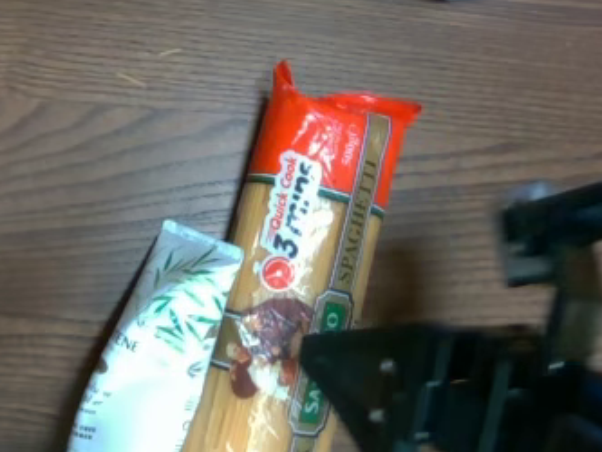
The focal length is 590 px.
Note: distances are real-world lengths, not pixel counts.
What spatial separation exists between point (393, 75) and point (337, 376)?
20.3 centimetres

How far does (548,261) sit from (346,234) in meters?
0.110

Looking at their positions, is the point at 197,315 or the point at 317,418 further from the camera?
the point at 317,418

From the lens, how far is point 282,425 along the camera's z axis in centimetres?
31.1

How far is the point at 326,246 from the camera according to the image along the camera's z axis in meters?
0.323

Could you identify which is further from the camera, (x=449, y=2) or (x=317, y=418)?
(x=449, y=2)

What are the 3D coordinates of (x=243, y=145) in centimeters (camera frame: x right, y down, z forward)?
(-3.5, -4.8, 35.1)

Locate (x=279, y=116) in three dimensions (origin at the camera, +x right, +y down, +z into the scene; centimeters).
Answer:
(-1.3, -6.0, 32.8)

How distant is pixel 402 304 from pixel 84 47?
245 millimetres

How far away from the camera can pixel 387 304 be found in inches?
14.55

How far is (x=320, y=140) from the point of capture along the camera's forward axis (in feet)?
1.061

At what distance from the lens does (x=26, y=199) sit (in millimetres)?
312

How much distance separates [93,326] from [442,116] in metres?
0.252

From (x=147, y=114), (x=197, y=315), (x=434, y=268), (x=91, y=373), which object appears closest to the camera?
(x=197, y=315)

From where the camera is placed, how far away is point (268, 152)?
1.069 feet

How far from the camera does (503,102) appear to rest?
40.5 centimetres

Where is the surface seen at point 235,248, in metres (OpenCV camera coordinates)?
(-0.036, 0.012, 0.319)

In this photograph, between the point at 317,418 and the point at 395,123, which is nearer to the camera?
the point at 317,418

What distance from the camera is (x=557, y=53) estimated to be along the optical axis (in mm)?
420

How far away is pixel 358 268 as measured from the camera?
1.099 ft

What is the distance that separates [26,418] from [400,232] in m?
0.246

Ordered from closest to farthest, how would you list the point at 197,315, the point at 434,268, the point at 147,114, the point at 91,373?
the point at 197,315 → the point at 91,373 → the point at 147,114 → the point at 434,268

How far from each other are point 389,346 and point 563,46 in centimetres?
28.0
